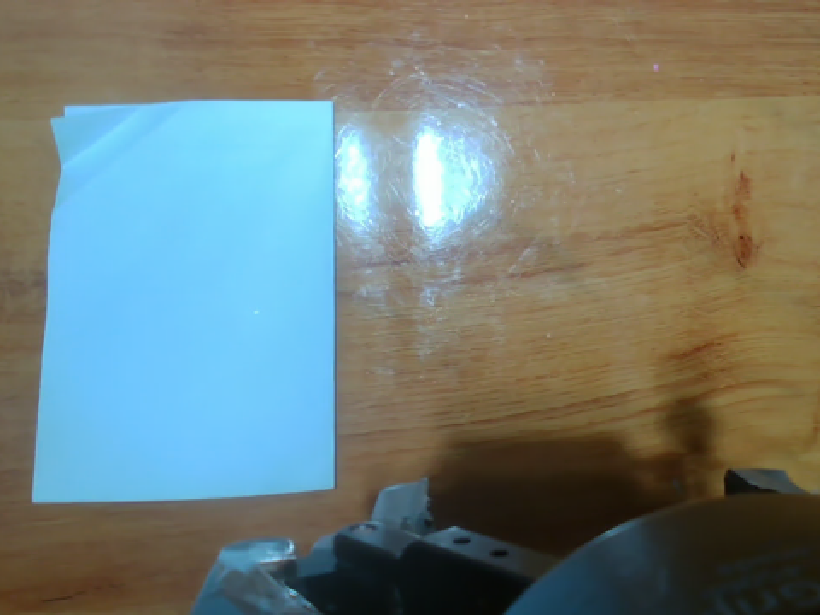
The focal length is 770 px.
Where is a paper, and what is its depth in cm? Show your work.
Pixel: (190, 383)
Edges: (183, 103), (183, 497)
Size in the image = 497 - 103 = 394 px
Real size ≈ 21.5 cm
Depth = focal length · real size / size in the image = 770 · 21.5 / 394 = 42.0 cm
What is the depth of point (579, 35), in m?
0.42
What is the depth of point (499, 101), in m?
0.42
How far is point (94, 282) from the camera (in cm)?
42.4
